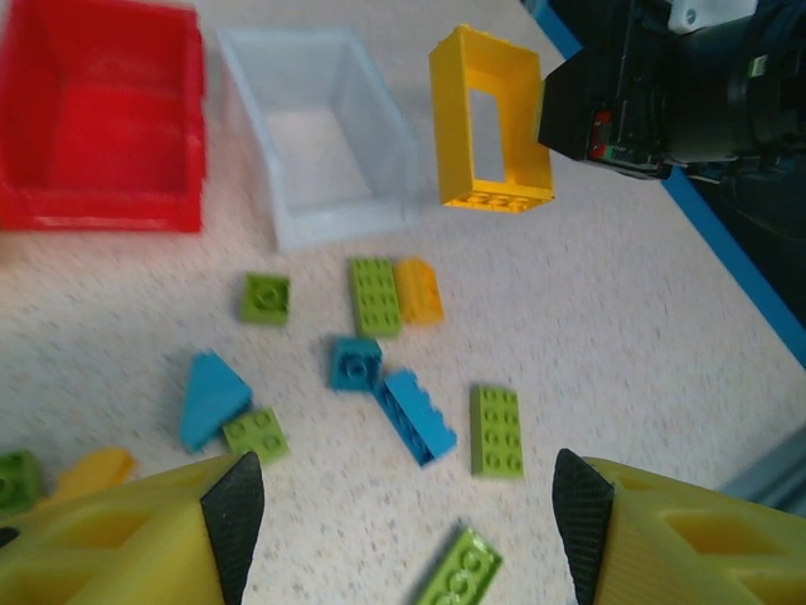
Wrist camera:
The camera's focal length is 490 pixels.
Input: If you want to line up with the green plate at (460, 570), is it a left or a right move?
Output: Confirmed: right.
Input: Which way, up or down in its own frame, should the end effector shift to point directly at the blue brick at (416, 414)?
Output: Go down.
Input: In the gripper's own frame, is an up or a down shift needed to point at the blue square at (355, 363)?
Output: Go down.
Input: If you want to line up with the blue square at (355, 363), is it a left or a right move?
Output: Confirmed: left.
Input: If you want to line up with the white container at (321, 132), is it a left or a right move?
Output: Confirmed: left.
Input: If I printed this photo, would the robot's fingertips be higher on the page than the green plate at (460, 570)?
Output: Yes.
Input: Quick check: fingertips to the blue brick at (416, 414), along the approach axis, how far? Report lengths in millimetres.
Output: About 190 millimetres, forward only.
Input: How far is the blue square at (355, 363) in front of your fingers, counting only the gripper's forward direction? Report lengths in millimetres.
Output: 215 millimetres ahead.
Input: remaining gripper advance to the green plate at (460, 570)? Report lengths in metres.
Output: Looks like 0.131 metres.
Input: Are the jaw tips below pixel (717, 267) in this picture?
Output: Yes.
